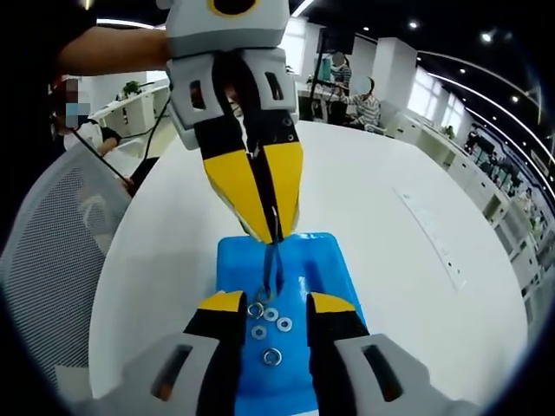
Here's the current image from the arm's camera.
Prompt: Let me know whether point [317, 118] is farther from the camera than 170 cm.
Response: yes

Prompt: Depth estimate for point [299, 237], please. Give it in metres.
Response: approximately 0.189 m

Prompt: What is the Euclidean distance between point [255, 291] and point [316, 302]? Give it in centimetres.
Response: approximately 11.5 cm

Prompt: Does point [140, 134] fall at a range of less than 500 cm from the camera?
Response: yes

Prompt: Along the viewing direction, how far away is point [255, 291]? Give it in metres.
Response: approximately 0.188 m

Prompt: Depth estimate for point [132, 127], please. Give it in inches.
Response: approximately 87.5 in

